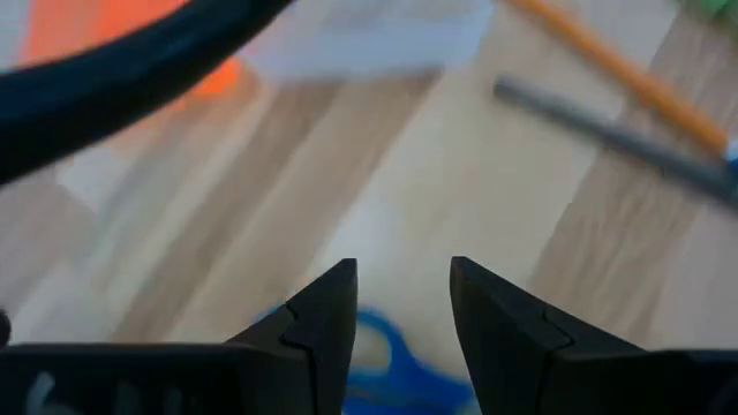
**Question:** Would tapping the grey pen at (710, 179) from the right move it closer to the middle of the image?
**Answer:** yes

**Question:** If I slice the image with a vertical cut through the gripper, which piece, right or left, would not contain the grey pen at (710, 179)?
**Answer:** left

